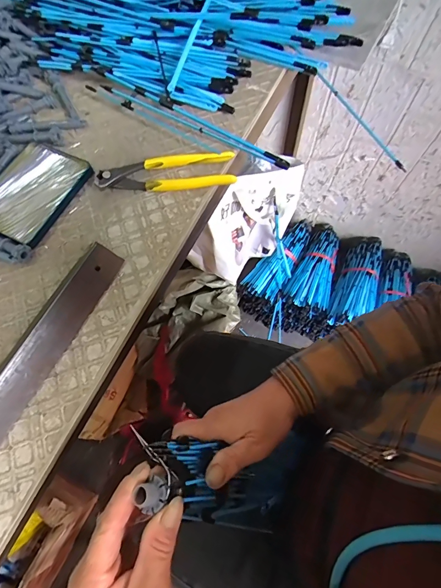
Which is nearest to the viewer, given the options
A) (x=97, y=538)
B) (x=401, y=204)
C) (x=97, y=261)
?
(x=97, y=538)

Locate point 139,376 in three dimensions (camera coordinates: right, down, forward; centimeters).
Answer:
(-24.4, 25.1, 102.9)

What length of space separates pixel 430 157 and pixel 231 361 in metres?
0.597

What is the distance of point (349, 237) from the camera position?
3.424 feet

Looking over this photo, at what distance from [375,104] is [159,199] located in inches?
20.69

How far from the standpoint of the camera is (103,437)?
99.4 cm

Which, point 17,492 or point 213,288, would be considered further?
point 213,288

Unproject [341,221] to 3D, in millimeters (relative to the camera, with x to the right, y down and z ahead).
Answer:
(362, -216, 1012)

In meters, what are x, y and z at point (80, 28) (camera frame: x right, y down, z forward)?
(-0.193, -0.366, 0.467)

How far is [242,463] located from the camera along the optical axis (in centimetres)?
28.5

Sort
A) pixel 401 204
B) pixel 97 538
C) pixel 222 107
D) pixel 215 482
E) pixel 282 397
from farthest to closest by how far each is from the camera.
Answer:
pixel 401 204
pixel 222 107
pixel 282 397
pixel 215 482
pixel 97 538

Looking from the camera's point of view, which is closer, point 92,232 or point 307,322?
point 92,232

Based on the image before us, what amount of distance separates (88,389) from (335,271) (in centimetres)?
83.5

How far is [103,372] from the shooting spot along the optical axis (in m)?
0.332

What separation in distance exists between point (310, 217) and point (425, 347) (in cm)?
80.2

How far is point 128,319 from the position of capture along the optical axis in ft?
1.149

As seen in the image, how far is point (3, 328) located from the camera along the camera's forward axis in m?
0.351

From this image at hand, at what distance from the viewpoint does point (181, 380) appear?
575 millimetres

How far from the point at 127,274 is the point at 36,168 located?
20.2 cm

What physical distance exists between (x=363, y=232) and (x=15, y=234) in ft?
2.956

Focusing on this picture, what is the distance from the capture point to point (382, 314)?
34.6 centimetres

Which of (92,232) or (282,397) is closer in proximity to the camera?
(282,397)

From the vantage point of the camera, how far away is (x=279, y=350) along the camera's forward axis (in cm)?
51.7
